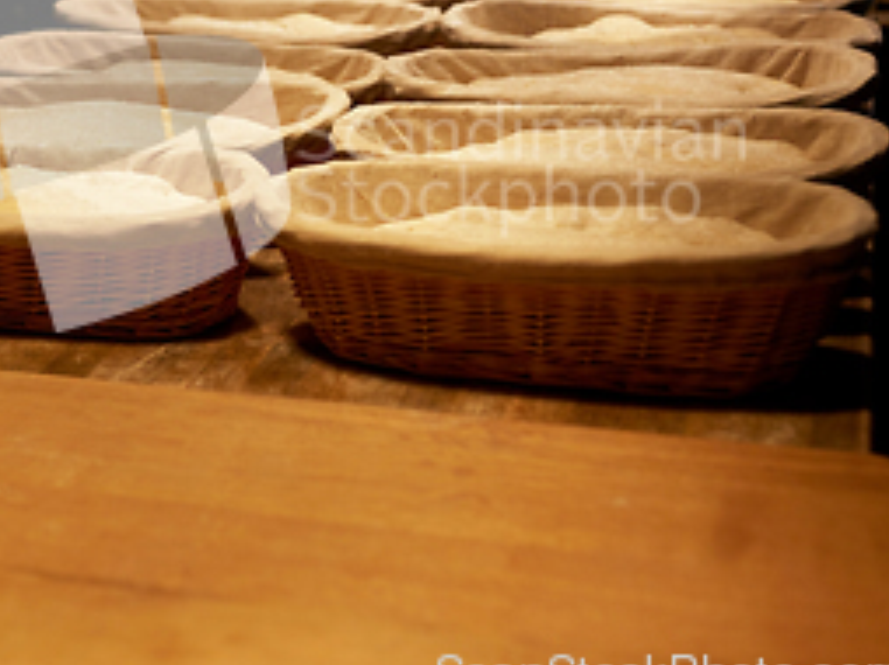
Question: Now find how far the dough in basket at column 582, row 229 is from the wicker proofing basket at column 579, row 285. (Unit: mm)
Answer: Approximately 96 millimeters

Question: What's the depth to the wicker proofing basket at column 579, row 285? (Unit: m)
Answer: Approximately 1.011 meters

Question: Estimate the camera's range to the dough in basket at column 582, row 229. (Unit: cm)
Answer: Approximately 110.1 centimeters

